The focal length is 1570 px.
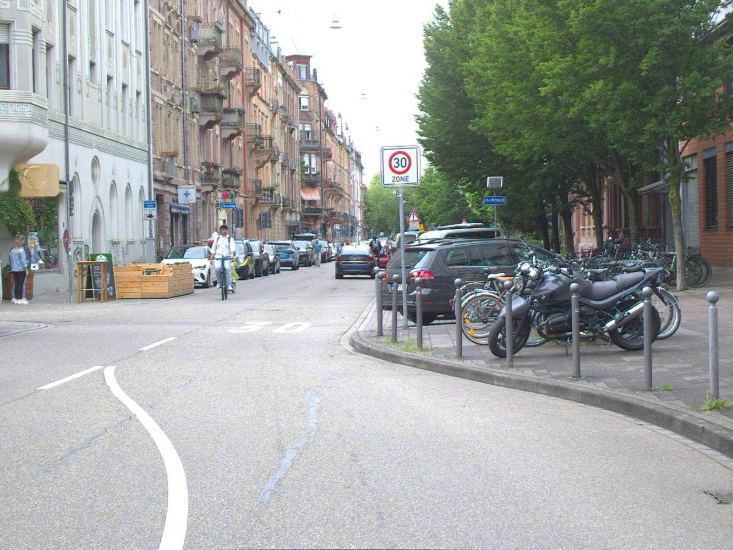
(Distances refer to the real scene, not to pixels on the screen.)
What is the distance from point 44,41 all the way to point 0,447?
30854 mm

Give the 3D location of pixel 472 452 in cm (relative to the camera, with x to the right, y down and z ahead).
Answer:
(78, 129, 1157)

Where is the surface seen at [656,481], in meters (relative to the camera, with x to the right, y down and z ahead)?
(1.87, 1.33, 10.16)

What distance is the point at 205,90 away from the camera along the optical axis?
7552cm

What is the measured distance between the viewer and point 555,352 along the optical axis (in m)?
19.0

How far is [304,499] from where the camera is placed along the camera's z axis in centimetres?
948

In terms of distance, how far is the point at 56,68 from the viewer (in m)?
42.7

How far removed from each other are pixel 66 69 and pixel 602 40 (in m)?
18.5

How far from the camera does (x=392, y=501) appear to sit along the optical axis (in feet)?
31.0

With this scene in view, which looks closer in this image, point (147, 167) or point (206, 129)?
point (147, 167)

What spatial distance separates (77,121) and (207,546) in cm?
4121

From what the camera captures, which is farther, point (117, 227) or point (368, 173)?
point (117, 227)

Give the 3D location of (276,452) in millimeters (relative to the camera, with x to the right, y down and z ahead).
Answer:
(-654, 1290, 11469)

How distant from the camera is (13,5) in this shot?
133 feet

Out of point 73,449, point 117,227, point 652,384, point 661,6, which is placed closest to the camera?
point 73,449

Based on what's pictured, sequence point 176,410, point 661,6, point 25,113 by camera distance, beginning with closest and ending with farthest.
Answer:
1. point 176,410
2. point 661,6
3. point 25,113

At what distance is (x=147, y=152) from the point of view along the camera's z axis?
6007cm

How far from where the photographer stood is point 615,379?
15.9m

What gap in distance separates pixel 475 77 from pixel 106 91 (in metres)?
13.7

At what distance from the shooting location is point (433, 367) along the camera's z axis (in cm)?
1890

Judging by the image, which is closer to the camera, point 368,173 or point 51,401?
point 51,401

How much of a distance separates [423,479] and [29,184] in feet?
108

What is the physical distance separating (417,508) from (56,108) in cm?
3473
